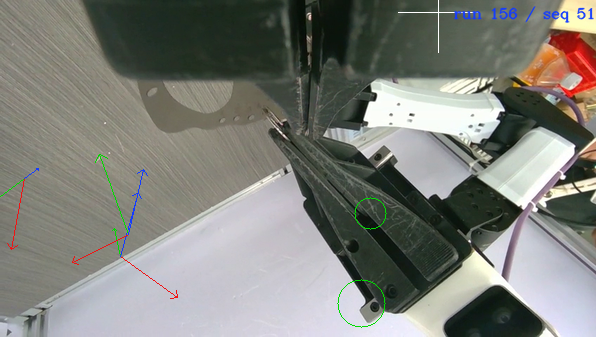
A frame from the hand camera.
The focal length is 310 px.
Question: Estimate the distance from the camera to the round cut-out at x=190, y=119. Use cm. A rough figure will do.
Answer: 49 cm

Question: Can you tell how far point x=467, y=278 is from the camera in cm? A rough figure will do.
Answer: 16 cm

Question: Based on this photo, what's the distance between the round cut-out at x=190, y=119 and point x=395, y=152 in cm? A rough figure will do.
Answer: 50 cm

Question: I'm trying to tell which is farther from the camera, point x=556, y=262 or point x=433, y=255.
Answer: point x=556, y=262

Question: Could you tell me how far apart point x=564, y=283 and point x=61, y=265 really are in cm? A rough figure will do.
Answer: 93 cm

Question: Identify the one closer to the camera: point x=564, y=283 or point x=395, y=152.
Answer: point x=564, y=283

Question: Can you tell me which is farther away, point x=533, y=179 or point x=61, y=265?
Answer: point x=61, y=265

